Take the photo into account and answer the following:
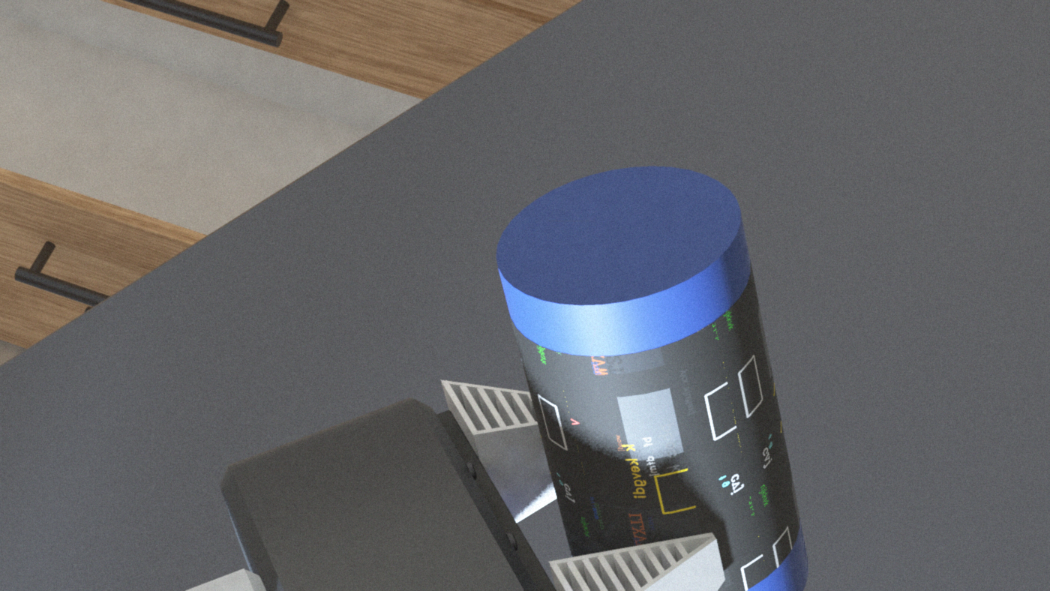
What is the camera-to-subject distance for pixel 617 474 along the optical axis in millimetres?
661

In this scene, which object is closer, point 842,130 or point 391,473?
point 391,473

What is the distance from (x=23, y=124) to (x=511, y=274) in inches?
56.31

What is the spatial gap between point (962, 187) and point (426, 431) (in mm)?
524

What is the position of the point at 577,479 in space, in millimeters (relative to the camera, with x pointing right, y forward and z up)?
(13, 670, -46)

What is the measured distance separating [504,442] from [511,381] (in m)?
0.414

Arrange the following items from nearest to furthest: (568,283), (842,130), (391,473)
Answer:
(568,283)
(391,473)
(842,130)

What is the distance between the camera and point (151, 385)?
3.712 feet

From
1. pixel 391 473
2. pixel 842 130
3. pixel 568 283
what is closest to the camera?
pixel 568 283

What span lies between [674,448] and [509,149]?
55.0 cm

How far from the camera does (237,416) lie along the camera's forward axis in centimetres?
112.2

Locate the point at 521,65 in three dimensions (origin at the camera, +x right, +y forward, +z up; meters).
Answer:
(-0.002, 1.219, 0.105)

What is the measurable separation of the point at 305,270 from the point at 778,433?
51.0 centimetres

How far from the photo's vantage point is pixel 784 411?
111.5 cm

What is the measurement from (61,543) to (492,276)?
0.217m

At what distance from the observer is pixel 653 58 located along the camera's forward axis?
4.000 ft

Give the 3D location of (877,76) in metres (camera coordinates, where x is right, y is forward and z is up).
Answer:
(0.160, 1.210, 0.100)

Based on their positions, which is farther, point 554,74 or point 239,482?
point 554,74

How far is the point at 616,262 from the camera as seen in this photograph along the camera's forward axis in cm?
64.5

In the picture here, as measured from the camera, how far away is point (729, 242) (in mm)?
642

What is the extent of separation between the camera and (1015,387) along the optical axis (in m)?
1.118

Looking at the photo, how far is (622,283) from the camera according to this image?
63.7 cm
